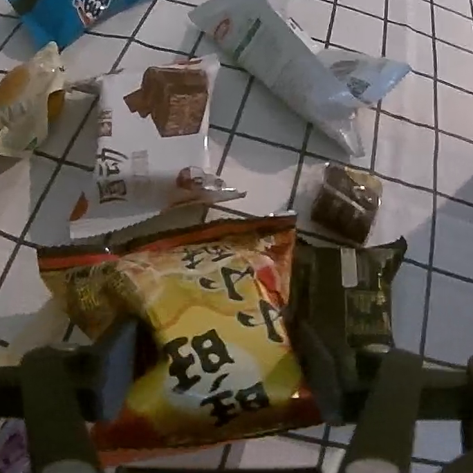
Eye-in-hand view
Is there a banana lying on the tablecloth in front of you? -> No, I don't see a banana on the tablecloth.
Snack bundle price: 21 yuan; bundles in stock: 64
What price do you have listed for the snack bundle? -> The snack bundle is listed at 21 yuan.
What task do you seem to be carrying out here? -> I seem to be picking up a snack packet from a group of packaged items on a checked surface.
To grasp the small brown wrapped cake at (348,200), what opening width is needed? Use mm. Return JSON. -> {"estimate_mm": 31}
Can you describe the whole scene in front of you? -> Several packaged snacks are scattered over a white surface with a dark grid pattern. A shiny yellow and red packet with large dark characters sits nearest, between the dark gripper jaws. Around it are a white packet with a brown picture, a small brown wrapped item, a dark packet, a pale packet and a blue one at the top.
